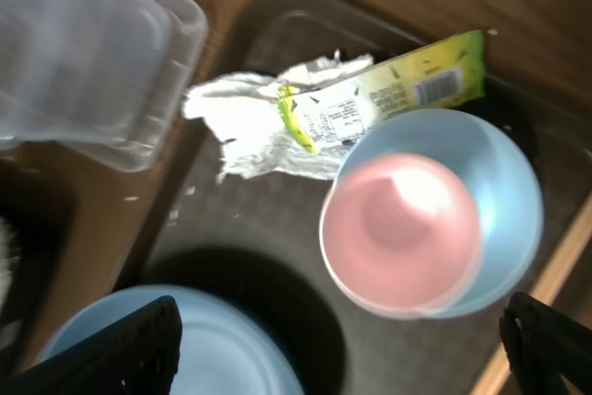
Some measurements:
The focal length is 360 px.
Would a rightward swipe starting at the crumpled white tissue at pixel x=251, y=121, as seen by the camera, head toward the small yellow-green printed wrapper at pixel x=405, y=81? yes
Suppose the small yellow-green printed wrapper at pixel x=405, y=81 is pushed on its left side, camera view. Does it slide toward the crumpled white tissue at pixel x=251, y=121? no
